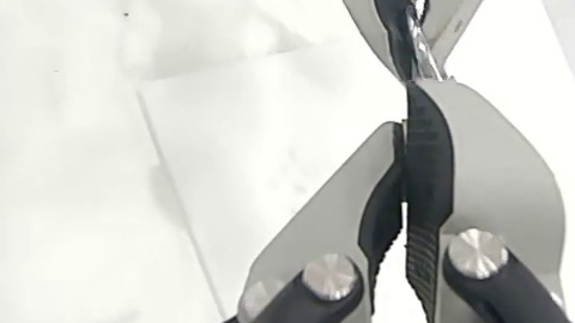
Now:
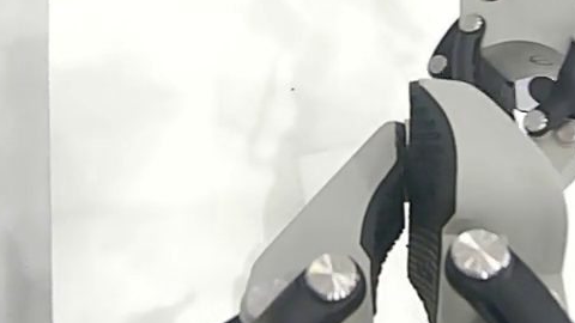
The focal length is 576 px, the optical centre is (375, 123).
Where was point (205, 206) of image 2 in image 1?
[33, 145]
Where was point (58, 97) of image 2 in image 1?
out of view
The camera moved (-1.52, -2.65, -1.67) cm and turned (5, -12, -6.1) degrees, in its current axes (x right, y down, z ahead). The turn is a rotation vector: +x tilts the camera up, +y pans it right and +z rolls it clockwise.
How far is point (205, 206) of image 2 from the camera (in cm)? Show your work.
In image 1: (33, 145)
Lens distortion: too large to triangulate
Estimated depth ≈ 33.6 cm
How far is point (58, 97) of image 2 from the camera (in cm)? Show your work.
In image 1: out of view, so can't triangulate
Estimated depth ≈ 32.2 cm
